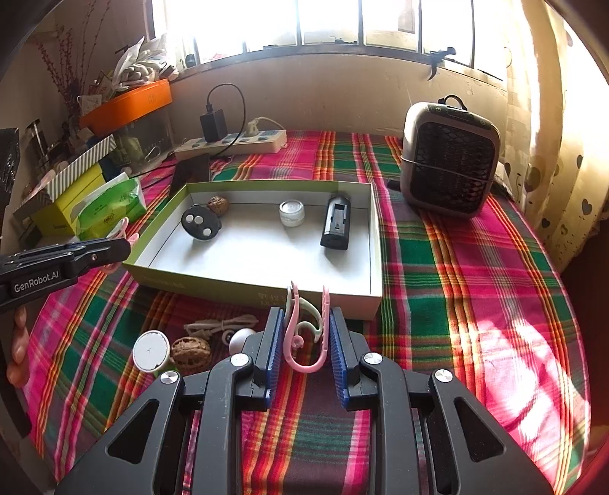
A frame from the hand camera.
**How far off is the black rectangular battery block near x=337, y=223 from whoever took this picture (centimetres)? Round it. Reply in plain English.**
The camera is separated from the black rectangular battery block near x=337, y=223 by 22 centimeters.

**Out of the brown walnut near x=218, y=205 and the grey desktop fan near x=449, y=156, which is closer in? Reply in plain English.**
Of the brown walnut near x=218, y=205 and the grey desktop fan near x=449, y=156, the camera is closer to the grey desktop fan.

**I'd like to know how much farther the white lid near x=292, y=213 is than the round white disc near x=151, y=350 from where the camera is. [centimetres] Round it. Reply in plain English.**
Behind the round white disc near x=151, y=350, at a greater camera distance, sits the white lid near x=292, y=213, by 11 centimeters.

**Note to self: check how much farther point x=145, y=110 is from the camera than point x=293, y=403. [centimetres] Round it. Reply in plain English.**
With point x=293, y=403 set to zero depth, point x=145, y=110 sits at 25 centimeters.

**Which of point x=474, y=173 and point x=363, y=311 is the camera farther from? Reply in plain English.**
Between point x=474, y=173 and point x=363, y=311, the object deeper in the scene is point x=474, y=173.

